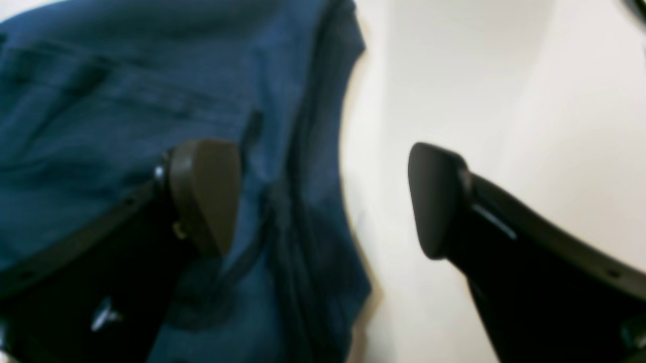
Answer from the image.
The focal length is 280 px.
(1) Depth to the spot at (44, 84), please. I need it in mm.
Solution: 113 mm
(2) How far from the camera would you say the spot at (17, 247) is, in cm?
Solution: 10.8 cm
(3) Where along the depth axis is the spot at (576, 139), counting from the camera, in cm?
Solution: 16.3 cm
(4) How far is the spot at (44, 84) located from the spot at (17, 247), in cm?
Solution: 6.7 cm
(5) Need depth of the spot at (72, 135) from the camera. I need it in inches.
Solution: 4.5 in
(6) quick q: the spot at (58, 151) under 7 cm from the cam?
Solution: no
